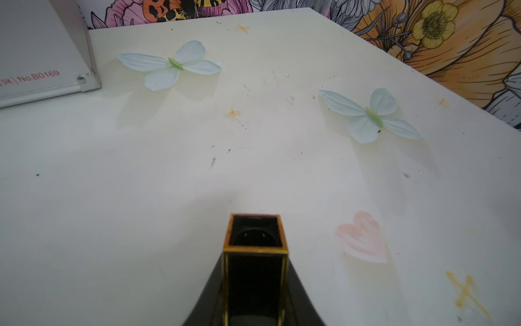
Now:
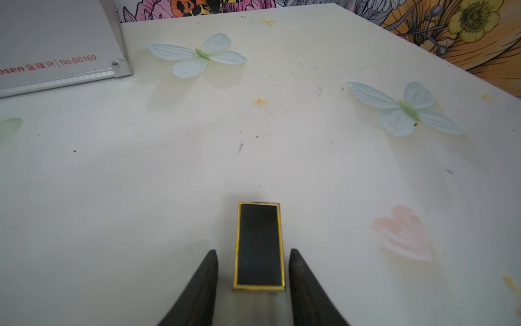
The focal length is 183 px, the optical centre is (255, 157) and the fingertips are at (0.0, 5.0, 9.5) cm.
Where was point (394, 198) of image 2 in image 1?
[356, 204]
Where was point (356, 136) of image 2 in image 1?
[324, 145]
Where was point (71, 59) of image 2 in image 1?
[31, 76]
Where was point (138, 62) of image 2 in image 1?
[107, 74]
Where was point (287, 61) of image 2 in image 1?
[261, 69]
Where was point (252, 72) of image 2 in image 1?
[226, 82]
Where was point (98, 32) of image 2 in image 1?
[60, 46]
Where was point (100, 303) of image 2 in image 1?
out of view
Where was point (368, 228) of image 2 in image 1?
[332, 235]
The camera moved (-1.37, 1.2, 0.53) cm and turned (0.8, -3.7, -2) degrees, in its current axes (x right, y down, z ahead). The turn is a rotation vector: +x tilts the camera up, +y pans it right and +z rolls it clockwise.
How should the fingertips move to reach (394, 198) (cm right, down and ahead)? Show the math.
Same point in image 1: (356, 204)
Lens distortion: small
Corrected for the turn = (356, 204) rotated by (-0.8, 3.7, 2) degrees = (371, 212)
Shift in x = 371 - 394 = -23 px
Pixels from centre = 371 - 255 = 116 px
Depth = (focal length * move right - pixels from centre * move ahead) / shift = (183 * (-1.37) - 116 * 0.53) / (-23) = (-250.71 - 61.48) / (-23) = -312.19 / (-23) = 13.6 cm
Right of the camera: about 10.4 cm
Down from the camera: about 2.8 cm
Offset = (right, down, depth) - fingertips = (10.4, 2.8, 13.6) - (0.0, 5.0, 9.5) = (10.4, -2.2, 4.1) cm
Between the fingers? no
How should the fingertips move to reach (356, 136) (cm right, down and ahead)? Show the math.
Same point in image 1: (324, 145)
Lens distortion: small
Corrected for the turn = (324, 145) rotated by (-0.8, 3.7, 2) degrees = (338, 150)
Shift in x = 338 - 356 = -18 px
Pixels from centre = 338 - 255 = 83 px
Depth = (focal length * move right - pixels from centre * move ahead) / shift = (183 * (-1.37) - 83 * 0.53) / (-18) = (-250.71 - 43.99) / (-18) = -294.7 / (-18) = 16.4 cm
Right of the camera = (x - centre x) * depth / focal length = (356 - 255) * 16.4 / 183 = 9.1 cm
Down from the camera = (y - centre y) * depth / focal length = (136 - 157) * 16.4 / 183 = -1.9 cm
Offset = (right, down, depth) - fingertips = (9.1, -1.9, 16.4) - (0.0, 5.0, 9.5) = (9.1, -6.9, 6.9) cm
Between the fingers? no
